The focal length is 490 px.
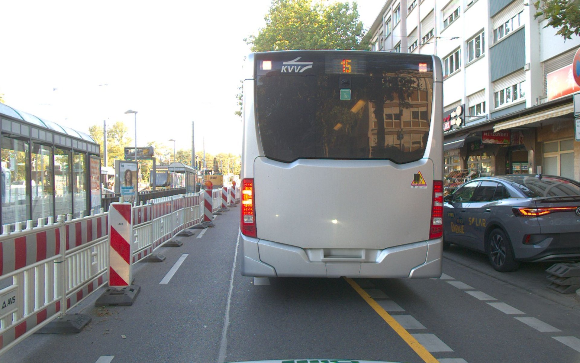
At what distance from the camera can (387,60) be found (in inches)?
228

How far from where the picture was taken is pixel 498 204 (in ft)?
28.0

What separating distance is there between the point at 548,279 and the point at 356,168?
3.89 metres

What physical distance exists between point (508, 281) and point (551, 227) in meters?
1.04

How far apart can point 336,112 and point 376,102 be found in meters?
0.49

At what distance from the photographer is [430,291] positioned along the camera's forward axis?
6.56m

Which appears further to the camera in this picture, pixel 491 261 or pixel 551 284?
pixel 491 261

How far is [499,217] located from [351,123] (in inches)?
160

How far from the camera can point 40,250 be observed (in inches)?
175

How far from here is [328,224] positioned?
228 inches

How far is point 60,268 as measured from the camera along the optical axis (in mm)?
5038

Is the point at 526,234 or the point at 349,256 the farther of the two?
the point at 526,234

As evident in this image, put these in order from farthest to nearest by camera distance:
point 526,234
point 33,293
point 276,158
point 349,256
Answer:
point 526,234 → point 276,158 → point 349,256 → point 33,293

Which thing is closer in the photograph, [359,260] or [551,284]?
[359,260]

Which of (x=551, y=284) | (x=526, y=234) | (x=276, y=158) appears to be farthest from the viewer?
(x=526, y=234)

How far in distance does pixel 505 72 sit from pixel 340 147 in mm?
17817

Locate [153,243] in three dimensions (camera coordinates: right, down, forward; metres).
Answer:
(-2.68, 1.17, 9.28)

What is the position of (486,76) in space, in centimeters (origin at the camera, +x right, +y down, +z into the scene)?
(887, -451, 2260)

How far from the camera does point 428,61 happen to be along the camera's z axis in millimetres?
5886

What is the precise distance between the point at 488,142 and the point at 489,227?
12.0 metres

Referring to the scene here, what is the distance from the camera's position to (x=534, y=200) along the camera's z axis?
779 cm

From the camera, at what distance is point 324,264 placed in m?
5.80

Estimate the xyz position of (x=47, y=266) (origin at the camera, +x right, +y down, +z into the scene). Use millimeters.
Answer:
(-2315, 782, 4573)
